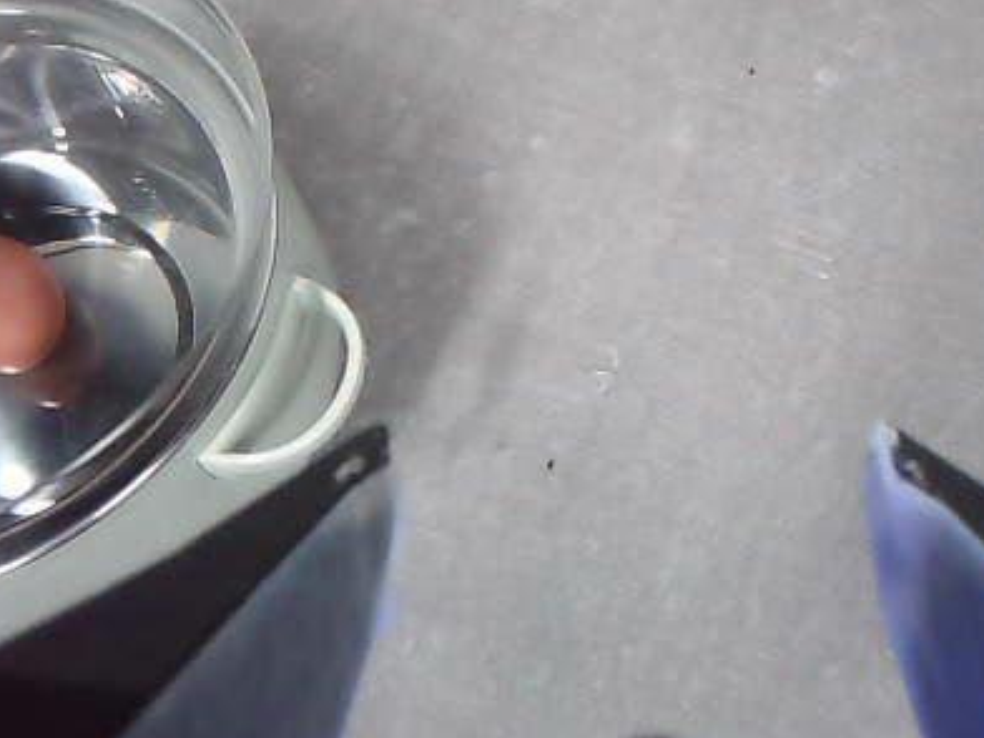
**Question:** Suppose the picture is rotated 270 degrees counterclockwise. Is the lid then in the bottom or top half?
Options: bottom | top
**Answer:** top

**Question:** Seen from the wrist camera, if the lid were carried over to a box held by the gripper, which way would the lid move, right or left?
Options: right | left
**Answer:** right

